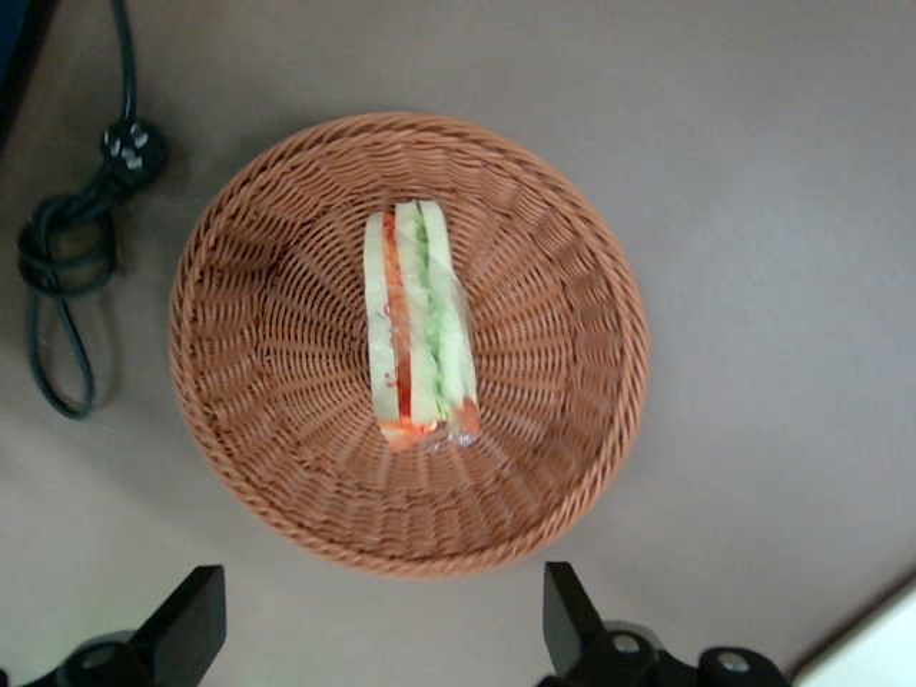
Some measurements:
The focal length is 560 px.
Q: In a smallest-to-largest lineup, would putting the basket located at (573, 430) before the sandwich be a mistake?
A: yes
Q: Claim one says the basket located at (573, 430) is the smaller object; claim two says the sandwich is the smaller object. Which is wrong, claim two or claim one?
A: claim one
